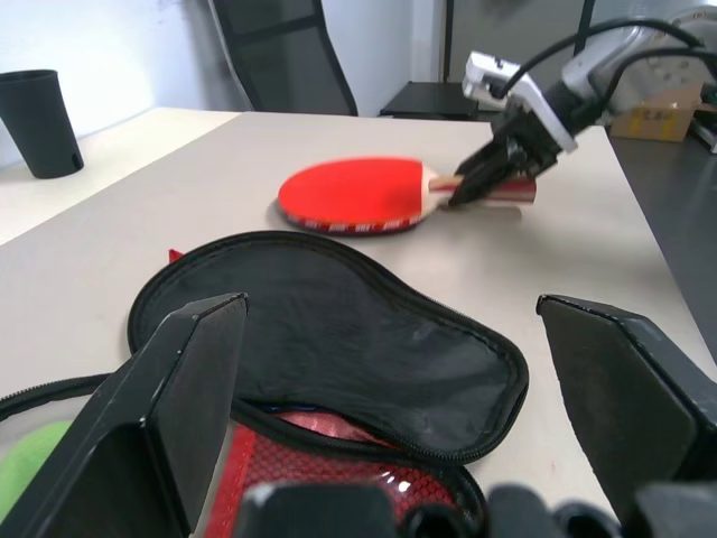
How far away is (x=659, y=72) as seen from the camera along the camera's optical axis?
320mm

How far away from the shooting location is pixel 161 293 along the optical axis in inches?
13.11

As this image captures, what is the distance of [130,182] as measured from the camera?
56.3cm

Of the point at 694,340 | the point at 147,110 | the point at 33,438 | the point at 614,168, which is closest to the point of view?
the point at 33,438

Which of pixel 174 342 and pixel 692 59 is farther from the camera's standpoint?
pixel 692 59

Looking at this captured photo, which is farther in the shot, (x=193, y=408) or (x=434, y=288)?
(x=434, y=288)

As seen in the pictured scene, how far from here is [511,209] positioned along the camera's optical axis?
435 millimetres

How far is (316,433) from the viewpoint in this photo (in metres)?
0.224

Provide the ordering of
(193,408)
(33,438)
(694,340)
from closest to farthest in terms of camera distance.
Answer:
(193,408) < (33,438) < (694,340)

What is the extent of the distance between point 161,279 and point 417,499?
25.3 centimetres

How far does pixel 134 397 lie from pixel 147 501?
15 millimetres

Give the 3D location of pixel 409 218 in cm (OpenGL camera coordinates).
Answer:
(5.0, 5.4, -41.1)

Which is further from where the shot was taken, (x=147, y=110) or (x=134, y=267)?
(x=147, y=110)

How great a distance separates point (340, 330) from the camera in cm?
29.3

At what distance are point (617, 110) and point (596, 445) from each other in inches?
14.19

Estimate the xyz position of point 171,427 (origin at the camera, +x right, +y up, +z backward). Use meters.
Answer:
(-0.026, -0.022, -0.063)

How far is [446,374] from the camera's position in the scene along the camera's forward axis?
0.844ft

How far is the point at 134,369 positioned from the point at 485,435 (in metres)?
0.200

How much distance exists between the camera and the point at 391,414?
0.234 m

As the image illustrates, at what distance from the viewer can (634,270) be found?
346 millimetres

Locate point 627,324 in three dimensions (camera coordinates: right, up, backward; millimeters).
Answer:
(46, -8, -74)

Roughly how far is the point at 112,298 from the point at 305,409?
20.2 centimetres

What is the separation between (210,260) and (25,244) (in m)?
0.215
